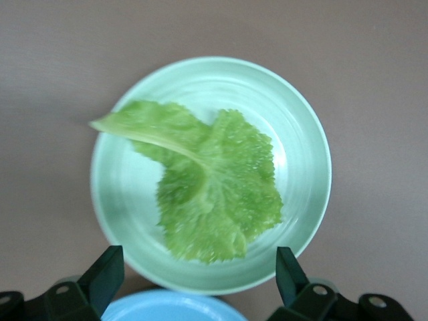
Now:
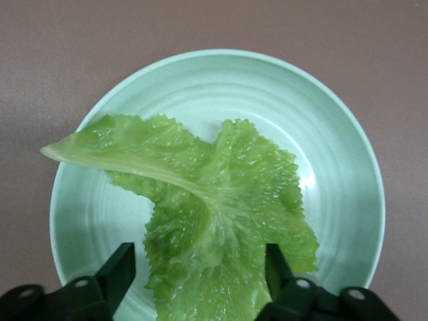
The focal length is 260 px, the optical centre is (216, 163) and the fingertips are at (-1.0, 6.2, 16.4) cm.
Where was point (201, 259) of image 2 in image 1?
[197, 208]
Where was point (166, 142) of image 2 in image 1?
[177, 123]
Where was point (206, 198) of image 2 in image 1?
[204, 165]
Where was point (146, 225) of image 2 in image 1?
[158, 183]
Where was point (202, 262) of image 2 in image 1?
[198, 210]
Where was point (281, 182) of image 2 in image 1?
[259, 158]
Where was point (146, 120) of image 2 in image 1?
[162, 105]
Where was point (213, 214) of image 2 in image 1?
[208, 177]
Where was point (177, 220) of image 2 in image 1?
[181, 180]
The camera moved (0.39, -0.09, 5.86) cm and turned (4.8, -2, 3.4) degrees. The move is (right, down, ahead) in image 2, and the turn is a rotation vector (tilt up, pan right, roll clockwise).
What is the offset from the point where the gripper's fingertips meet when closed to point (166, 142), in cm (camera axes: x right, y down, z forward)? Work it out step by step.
In image 1: (177, 123)
Lens distortion: small
Without the rotation = (177, 123) rotated by (-4.8, 2, -3.4) degrees = (185, 147)
Parallax in x = 185 - 166 = 19 px
Pixels from centre = 185 - 216 = -31 px
Depth = (focal length * move right - pixels from centre * move ahead) / parallax = (260 * 0.39 - (-31) * 5.86) / 19 = (101.4 - (-181.66)) / 19 = 283.06 / 19 = 14.9 cm
Right of the camera = (x - centre x) * depth / focal length = (166 - 216) * 14.9 / 260 = -2.9 cm
Down from the camera = (y - centre y) * depth / focal length = (142 - 163) * 14.9 / 260 = -1.2 cm
Offset = (right, down, depth) - fingertips = (-2.9, -1.2, 14.9) - (-1.0, 6.2, 16.4) = (-1.9, -7.4, -1.5) cm
Between the fingers? no
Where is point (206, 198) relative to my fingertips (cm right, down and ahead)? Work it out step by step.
In image 1: (204, 165)
Lens distortion: small
Without the rotation = (204, 165) rotated by (-4.8, 2, -3.4) degrees = (214, 187)
Parallax in y = 187 - 198 = -11 px
Pixels from centre = 187 - 163 = 24 px
Depth = (focal length * move down - pixels from centre * move ahead) / parallax = (260 * (-0.09) - 24 * 5.86) / (-11) = (-23.4 - 140.64) / (-11) = -164.04 / (-11) = 14.9 cm
Right of the camera = (x - centre x) * depth / focal length = (206 - 216) * 14.9 / 260 = -0.6 cm
Down from the camera = (y - centre y) * depth / focal length = (198 - 163) * 14.9 / 260 = 2.0 cm
Offset = (right, down, depth) - fingertips = (-0.6, 2.0, 14.9) - (-1.0, 6.2, 16.4) = (0.4, -4.2, -1.5) cm
Between the fingers? no
